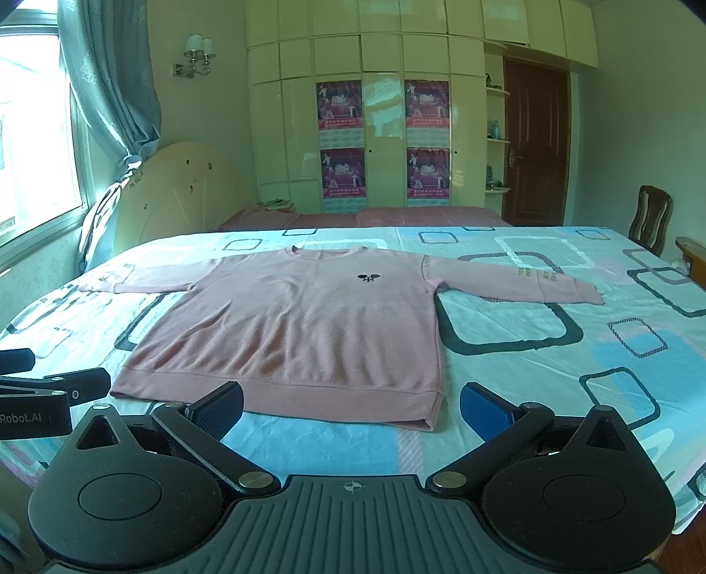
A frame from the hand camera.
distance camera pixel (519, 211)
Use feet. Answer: 10.6 feet
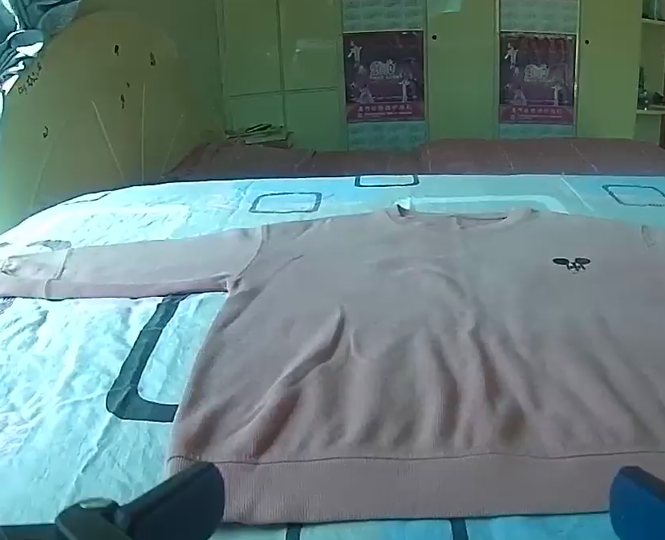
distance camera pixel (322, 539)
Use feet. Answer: 1.1 feet
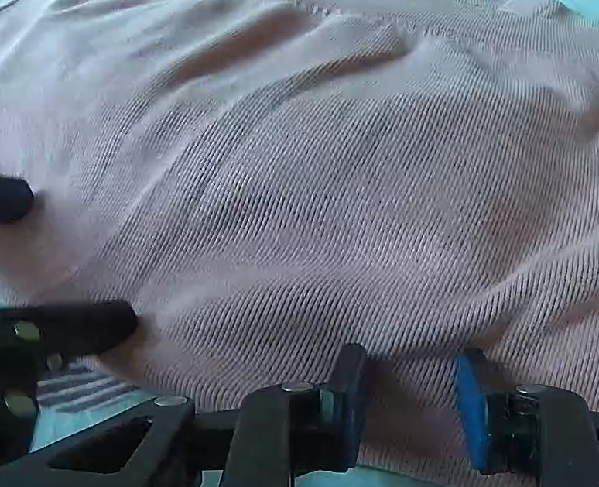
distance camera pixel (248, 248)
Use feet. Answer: 0.6 feet
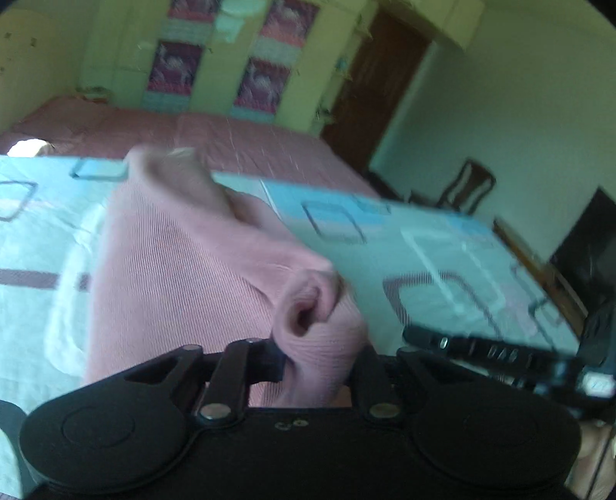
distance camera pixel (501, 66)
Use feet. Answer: 5.9 feet
